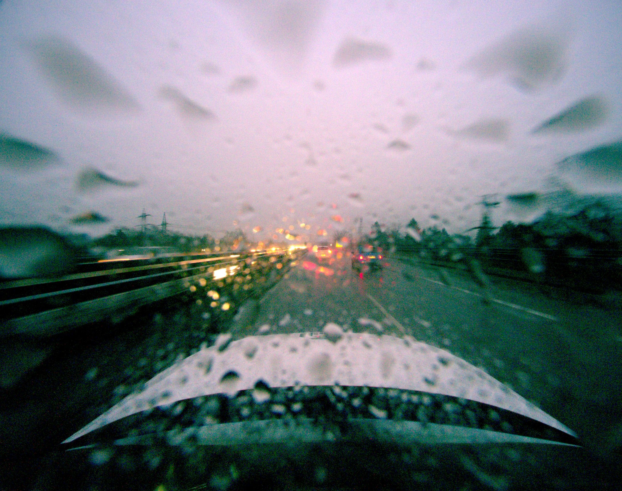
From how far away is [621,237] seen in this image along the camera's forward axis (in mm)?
14714

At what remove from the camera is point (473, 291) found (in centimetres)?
728

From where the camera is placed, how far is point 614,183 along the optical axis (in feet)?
47.2

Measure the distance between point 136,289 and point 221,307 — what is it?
2.14 metres

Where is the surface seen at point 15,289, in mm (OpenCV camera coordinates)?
(-4482, 668, 3479)

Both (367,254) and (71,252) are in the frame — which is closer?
(367,254)

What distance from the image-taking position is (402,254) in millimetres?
13475

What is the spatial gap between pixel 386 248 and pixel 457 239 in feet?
26.4

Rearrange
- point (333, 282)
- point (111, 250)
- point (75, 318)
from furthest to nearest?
point (111, 250) > point (333, 282) > point (75, 318)

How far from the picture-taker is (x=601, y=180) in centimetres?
1522

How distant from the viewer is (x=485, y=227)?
70.0 ft

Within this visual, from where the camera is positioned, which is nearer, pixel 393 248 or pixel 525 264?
pixel 525 264

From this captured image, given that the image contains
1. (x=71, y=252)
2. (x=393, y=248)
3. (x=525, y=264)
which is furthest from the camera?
(x=71, y=252)

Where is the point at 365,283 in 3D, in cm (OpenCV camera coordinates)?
(290, 227, 1356)

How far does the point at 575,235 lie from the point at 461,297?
16.6 m

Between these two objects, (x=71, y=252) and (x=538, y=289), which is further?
(x=71, y=252)

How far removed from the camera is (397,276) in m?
13.4

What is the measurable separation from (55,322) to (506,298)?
9773 millimetres

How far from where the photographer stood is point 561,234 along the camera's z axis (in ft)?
50.1

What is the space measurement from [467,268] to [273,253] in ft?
49.9

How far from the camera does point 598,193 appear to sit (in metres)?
15.1

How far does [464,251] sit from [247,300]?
16938 millimetres

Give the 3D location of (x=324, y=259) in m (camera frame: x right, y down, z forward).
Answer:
(0.88, 1.53, 23.52)
